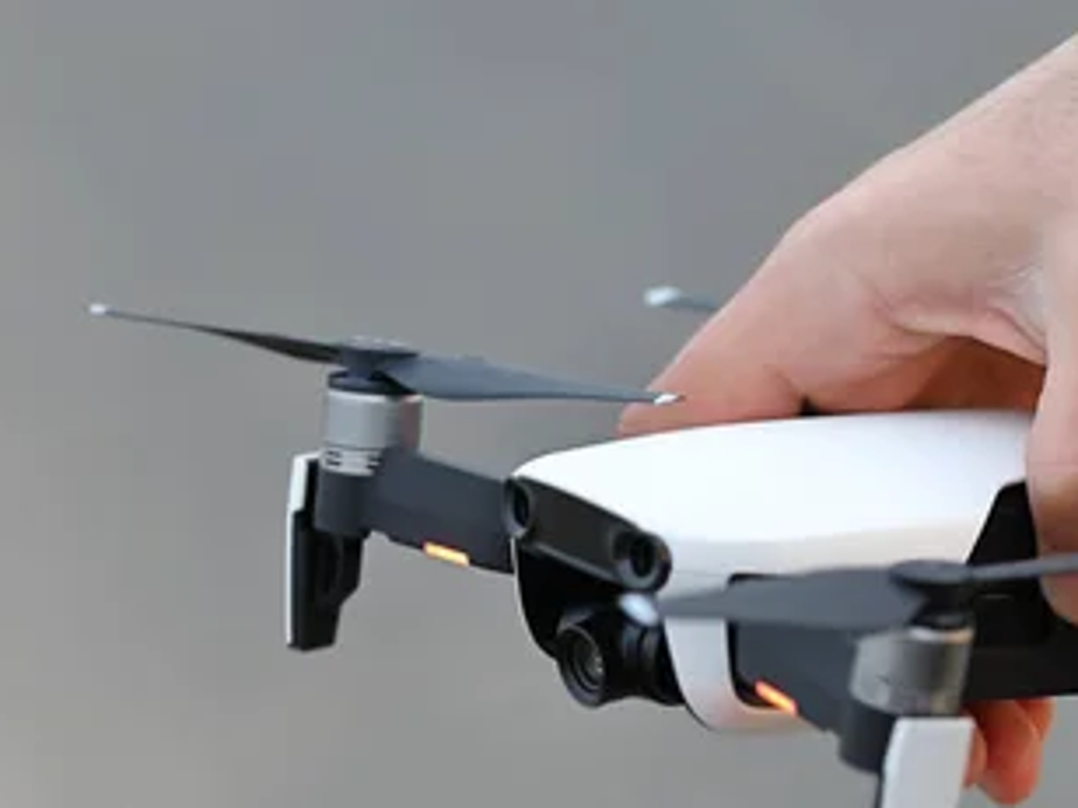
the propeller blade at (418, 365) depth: 675 millimetres
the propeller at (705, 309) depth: 765 millimetres
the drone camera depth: 622 millimetres
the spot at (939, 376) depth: 706 millimetres
